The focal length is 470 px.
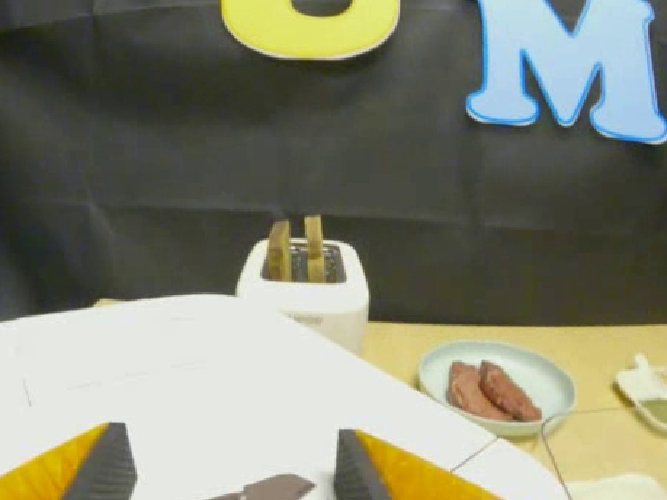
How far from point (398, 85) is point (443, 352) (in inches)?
18.26

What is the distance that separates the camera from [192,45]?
672 millimetres

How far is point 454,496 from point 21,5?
3.320 ft

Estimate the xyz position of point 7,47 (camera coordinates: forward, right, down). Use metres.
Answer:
(0.646, -0.593, -0.454)

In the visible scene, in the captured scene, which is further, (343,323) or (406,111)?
(406,111)

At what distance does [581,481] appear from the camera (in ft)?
1.19

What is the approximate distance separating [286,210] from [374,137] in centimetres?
19.6

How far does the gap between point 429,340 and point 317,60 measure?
21.03 inches

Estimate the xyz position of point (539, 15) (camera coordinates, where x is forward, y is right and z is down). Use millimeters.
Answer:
(638, 373, -438)

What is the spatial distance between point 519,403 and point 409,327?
0.960 ft

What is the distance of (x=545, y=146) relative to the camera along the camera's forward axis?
2.337 ft

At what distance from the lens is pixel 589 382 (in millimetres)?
586

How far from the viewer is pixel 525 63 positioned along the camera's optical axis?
672 millimetres

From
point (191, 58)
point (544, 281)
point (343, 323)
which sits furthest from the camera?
point (544, 281)

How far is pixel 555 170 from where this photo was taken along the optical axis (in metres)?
0.72

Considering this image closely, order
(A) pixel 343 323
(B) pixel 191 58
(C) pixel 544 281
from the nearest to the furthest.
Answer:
(A) pixel 343 323, (B) pixel 191 58, (C) pixel 544 281

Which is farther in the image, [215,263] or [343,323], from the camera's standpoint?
[215,263]

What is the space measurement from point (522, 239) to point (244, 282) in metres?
0.51

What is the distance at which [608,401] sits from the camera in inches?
20.87

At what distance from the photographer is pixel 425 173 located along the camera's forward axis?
29.06 inches

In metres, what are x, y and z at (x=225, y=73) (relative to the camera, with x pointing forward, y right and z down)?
(0.689, -0.162, -0.326)

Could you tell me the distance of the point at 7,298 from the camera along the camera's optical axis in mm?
799
